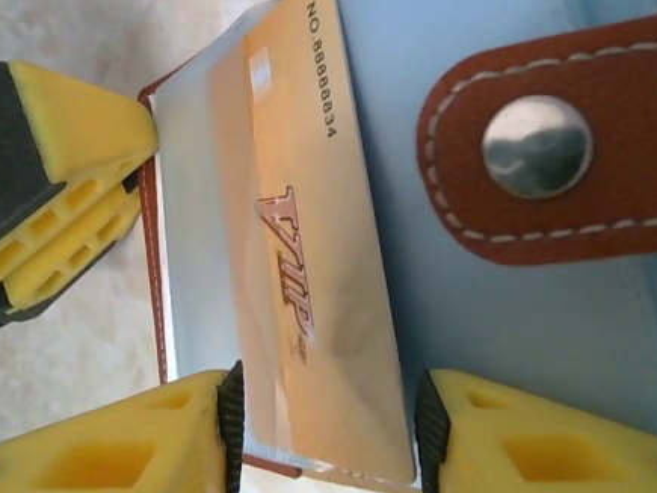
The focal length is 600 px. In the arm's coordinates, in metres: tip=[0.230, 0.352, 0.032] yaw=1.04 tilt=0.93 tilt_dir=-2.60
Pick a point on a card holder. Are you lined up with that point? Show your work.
Card holder: pixel (629, 129)
Going straight down, the gripper lands at: (363, 386)
Offset right in the image ~ 0.044 m
Offset up in the image ~ 0.041 m
Image right, in the arm's axes = (cos(yaw), sin(yaw)) = (cos(1.04), sin(1.04)) = (0.506, 0.862)
Image up, in the arm's axes = (-sin(yaw), cos(yaw)) = (-0.862, 0.506)
Move = offset right * image right + offset up * image up = 0.044 * (0.506, 0.862) + 0.041 * (-0.862, 0.506) = (-0.013, 0.059) m
Target = tip + move = (0.230, 0.352) + (-0.013, 0.059) = (0.217, 0.411) m
Length of the move = sqrt((-0.013)**2 + 0.059**2) = 0.060 m
Lined up (within 0.02 m)? 0.060 >= 0.02, so no
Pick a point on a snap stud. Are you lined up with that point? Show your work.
Snap stud: pixel (536, 145)
Going straight down, the gripper lands at: (363, 386)
Offset right in the image ~ 0.037 m
Offset up in the image ~ 0.039 m
Image right, in the arm's axes = (cos(yaw), sin(yaw)) = (cos(1.04), sin(1.04)) = (0.506, 0.862)
Image up, in the arm's axes = (-sin(yaw), cos(yaw)) = (-0.862, 0.506)
Move = offset right * image right + offset up * image up = 0.037 * (0.506, 0.862) + 0.039 * (-0.862, 0.506) = (-0.015, 0.052) m
Target = tip + move = (0.230, 0.352) + (-0.015, 0.052) = (0.215, 0.404) m
Length of the move = sqrt((-0.015)**2 + 0.052**2) = 0.054 m
Lined up (within 0.02 m)? 0.054 >= 0.02, so no
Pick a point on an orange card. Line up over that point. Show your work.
Orange card: pixel (304, 260)
Going straight down, the gripper lands at: (363, 386)
Offset right in the image ~ -0.016 m
Offset up in the image ~ 0.018 m
Image right, in the arm's axes = (cos(yaw), sin(yaw)) = (cos(1.04), sin(1.04)) = (0.506, 0.862)
Image up, in the arm's axes = (-sin(yaw), cos(yaw)) = (-0.862, 0.506)
Move = offset right * image right + offset up * image up = -0.016 * (0.506, 0.862) + 0.018 * (-0.862, 0.506) = (-0.024, -0.005) m
Target = tip + move = (0.230, 0.352) + (-0.024, -0.005) = (0.206, 0.347) m
Length of the move = sqrt((-0.024)**2 + (-0.005)**2) = 0.025 m
Lined up to begin with (within 0.02 m)? 0.025 >= 0.02, so no
